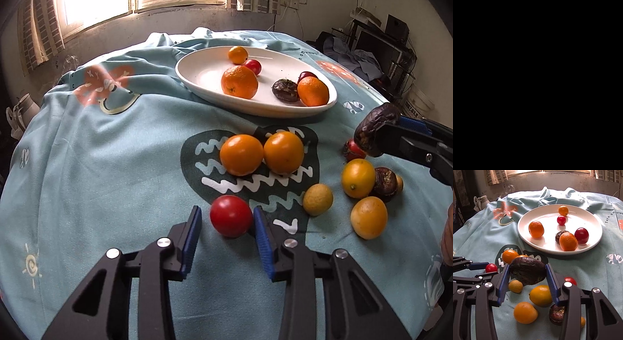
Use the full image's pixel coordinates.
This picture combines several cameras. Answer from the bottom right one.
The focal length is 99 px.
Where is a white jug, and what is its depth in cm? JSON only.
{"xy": [482, 201], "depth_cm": 96.0}
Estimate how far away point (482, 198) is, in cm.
94.8
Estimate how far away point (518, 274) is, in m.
0.107
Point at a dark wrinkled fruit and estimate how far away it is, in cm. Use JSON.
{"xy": [527, 270], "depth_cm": 10.3}
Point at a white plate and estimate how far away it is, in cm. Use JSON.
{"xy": [591, 226], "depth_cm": 26.7}
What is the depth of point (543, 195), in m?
0.553
